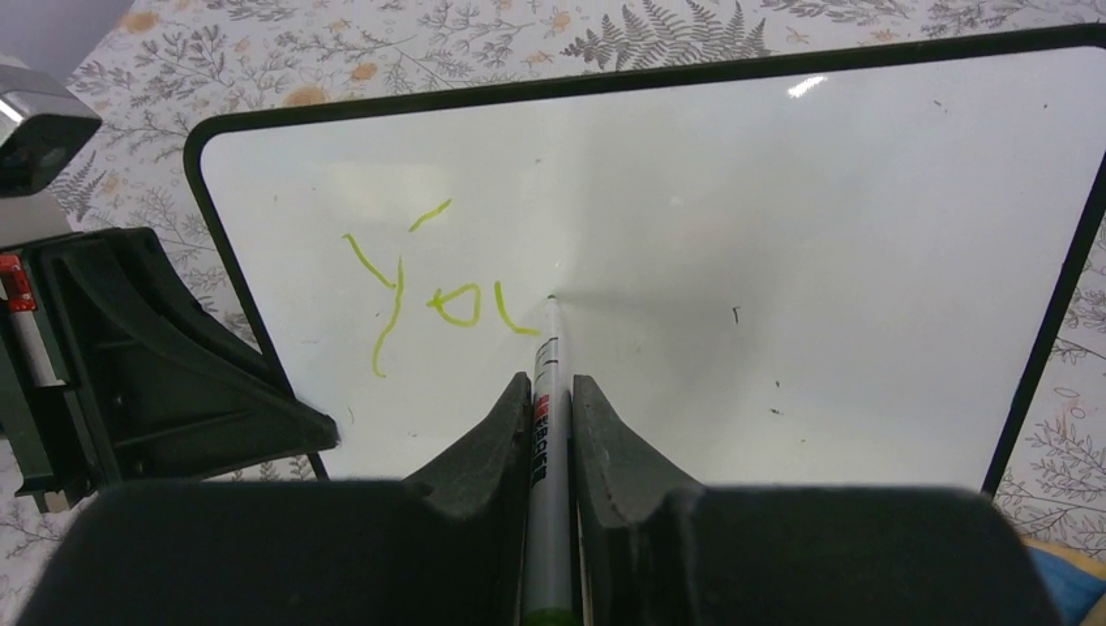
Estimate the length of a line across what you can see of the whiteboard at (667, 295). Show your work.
True size ≈ 29.7 cm
Edge pixels: (265, 326), (1059, 265)
Size in pixels = √((1059 - 265)² + (326 - 265)²) = 796 px
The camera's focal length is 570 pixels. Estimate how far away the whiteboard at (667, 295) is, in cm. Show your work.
Depth = focal length · true size / size in pixels = 570 · 29.7 / 796 = 21.3 cm
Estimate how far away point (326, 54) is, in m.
0.472
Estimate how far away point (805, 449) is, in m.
0.251
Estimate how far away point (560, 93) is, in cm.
17.8
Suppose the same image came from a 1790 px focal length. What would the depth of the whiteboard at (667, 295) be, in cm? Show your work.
Depth = focal length · true size / size in pixels = 1790 · 29.7 / 796 = 66.8 cm
